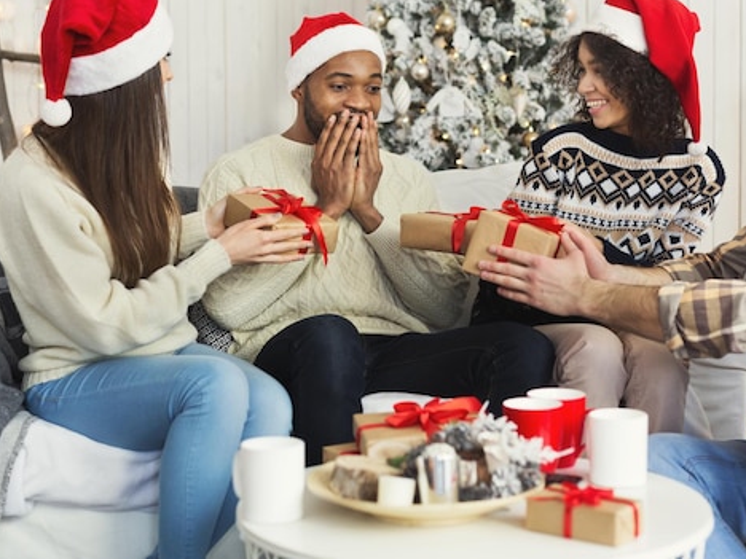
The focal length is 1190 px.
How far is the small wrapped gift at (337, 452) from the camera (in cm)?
158.2
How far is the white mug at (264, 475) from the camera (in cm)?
141.7
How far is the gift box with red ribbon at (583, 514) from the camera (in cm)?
134.9
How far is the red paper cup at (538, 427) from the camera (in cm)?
161.7
